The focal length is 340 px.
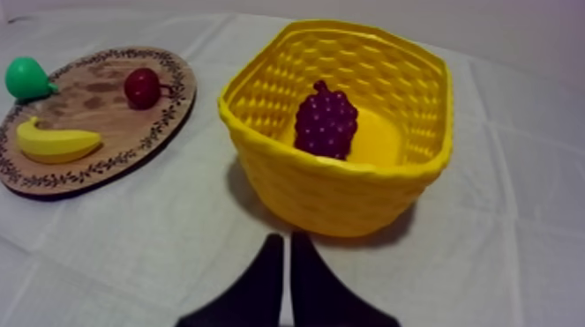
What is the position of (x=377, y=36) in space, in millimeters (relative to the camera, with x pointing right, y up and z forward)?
(95, 144, 362)

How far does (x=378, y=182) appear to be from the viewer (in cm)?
21.2

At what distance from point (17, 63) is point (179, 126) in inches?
11.24

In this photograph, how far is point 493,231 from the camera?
0.307 m

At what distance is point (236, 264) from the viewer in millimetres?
274

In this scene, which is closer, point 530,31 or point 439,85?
point 439,85

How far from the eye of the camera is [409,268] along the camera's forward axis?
27.8 centimetres

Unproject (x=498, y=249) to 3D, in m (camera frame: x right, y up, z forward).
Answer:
(0.208, -0.087, 0.292)

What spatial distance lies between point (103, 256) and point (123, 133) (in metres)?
0.162

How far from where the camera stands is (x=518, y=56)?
55.1cm

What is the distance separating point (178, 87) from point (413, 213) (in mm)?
322

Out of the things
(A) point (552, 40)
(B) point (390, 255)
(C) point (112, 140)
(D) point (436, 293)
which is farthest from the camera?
(A) point (552, 40)

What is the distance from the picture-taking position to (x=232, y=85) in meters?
0.266

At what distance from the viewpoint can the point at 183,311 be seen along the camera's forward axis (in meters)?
0.233

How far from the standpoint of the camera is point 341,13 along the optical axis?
58.7cm

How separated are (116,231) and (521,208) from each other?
16.92 inches

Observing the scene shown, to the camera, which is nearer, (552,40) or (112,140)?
(112,140)

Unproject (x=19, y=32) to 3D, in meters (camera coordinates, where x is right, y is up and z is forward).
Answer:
(-0.681, 0.327, 0.608)

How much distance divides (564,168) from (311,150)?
14.84 inches

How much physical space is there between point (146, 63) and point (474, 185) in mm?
478

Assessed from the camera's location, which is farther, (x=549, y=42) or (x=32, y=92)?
(x=549, y=42)

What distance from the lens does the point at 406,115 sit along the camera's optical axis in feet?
1.266

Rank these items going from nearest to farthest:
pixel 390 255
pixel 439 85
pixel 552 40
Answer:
pixel 390 255, pixel 439 85, pixel 552 40
